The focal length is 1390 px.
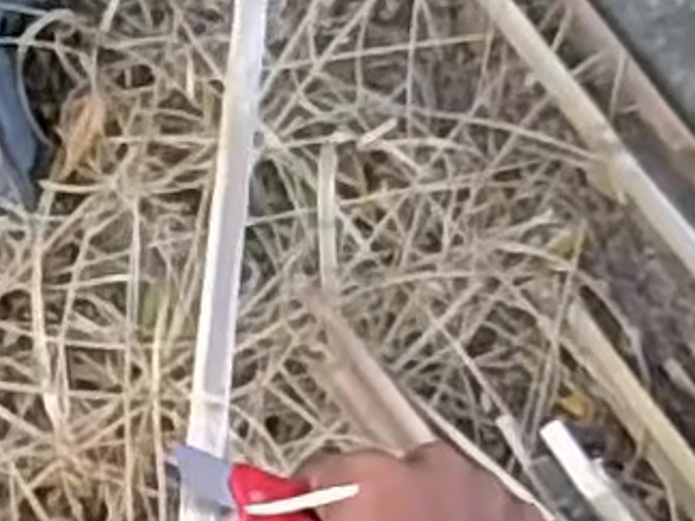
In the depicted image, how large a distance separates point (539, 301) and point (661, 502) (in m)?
0.164

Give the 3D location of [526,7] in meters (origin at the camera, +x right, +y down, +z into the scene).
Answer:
(0.133, -0.189, 1.083)

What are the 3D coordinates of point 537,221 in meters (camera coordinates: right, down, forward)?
(0.135, -0.027, 1.021)

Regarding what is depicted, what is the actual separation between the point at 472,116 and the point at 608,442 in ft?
0.859

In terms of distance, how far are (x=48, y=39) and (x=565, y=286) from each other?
0.400 m

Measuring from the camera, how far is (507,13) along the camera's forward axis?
3.452 feet

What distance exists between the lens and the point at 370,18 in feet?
3.501

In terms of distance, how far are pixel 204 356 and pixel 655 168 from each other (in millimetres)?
622

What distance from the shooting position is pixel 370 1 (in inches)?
42.00

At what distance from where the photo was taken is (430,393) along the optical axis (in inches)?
37.50

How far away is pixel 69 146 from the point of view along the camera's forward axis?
0.977 m

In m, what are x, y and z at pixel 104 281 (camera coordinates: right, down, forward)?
(-0.165, 0.014, 0.935)

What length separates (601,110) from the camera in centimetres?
101.2

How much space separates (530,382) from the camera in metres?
0.974

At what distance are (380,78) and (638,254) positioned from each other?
226 mm

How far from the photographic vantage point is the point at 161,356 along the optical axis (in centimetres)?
91.0

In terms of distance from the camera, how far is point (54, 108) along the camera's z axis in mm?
1022
